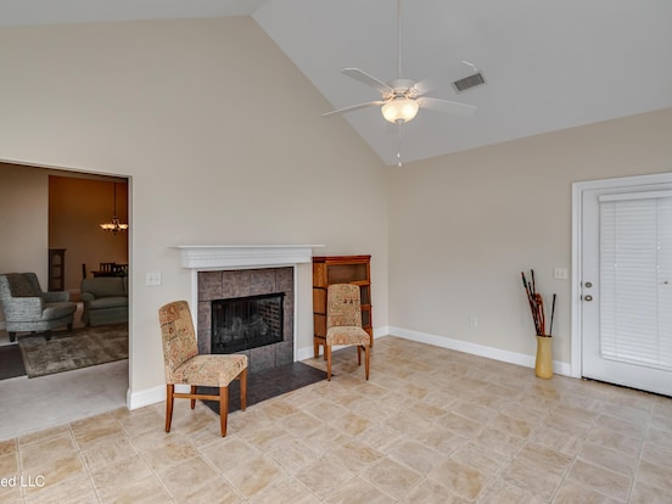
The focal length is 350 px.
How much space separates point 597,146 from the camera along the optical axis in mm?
3858

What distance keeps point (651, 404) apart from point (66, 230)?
11398 mm

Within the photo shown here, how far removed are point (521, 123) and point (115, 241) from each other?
392 inches

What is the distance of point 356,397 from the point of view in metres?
3.52

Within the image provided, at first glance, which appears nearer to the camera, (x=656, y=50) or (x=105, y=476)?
(x=105, y=476)

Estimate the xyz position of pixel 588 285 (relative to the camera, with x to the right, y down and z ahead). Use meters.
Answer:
(2.79, 0.37, 3.95)

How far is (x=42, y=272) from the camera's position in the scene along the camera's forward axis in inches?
252

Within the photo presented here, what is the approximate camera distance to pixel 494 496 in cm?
215

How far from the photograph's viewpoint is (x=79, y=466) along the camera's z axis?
2.38 meters

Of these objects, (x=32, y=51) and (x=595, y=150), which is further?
(x=595, y=150)

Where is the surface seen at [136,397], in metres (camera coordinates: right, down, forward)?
(-1.86, 1.36, 3.27)

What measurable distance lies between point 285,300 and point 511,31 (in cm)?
368

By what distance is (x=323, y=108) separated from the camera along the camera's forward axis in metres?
4.91

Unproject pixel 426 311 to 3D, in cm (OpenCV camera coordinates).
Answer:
(138, 91, 543)

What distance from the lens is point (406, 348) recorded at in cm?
515

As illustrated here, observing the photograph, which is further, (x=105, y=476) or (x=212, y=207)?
(x=212, y=207)

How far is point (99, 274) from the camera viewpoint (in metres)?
8.67

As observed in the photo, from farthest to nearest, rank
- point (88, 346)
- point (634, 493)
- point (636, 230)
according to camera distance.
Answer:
1. point (88, 346)
2. point (636, 230)
3. point (634, 493)

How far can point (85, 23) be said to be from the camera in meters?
2.91

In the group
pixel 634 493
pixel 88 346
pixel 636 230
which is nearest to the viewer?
pixel 634 493

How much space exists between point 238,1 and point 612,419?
206 inches

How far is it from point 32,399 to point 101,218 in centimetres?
727

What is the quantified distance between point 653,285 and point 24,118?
575 centimetres
